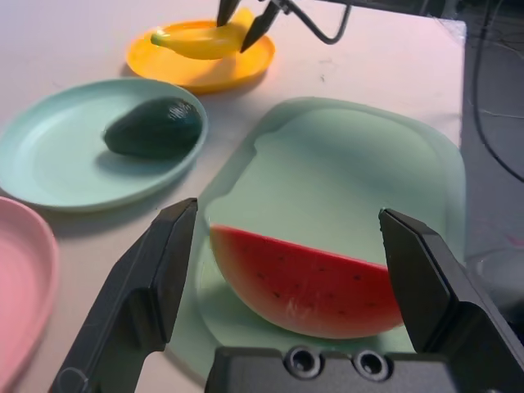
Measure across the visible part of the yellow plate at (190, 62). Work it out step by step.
Real size ~ 18.5 cm
Opposite edges: (127, 60), (267, 66)
Size in the image = sqrt((267 - 127)**2 + (66 - 60)**2) = 140 px
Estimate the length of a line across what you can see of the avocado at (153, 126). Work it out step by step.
Real size ~ 5.5 cm
Opposite edges: (153, 99), (153, 158)
Size in the image = 158 - 99 = 59 px
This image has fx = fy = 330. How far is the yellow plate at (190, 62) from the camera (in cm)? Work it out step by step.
Distance from the camera = focal length * real size / size in the image = 330 * 18.5 / 140 = 43.6 cm
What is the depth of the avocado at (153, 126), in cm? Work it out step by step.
Distance from the camera = focal length * real size / size in the image = 330 * 5.5 / 59 = 30.8 cm
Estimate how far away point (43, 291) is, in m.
0.227
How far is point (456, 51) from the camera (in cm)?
46.9
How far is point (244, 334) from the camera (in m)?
0.204
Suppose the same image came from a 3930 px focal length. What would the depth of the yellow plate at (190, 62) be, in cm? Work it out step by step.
Distance from the camera = focal length * real size / size in the image = 3930 * 18.5 / 140 = 519.3 cm
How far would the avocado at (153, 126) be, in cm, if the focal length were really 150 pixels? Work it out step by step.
Distance from the camera = focal length * real size / size in the image = 150 * 5.5 / 59 = 14.0 cm
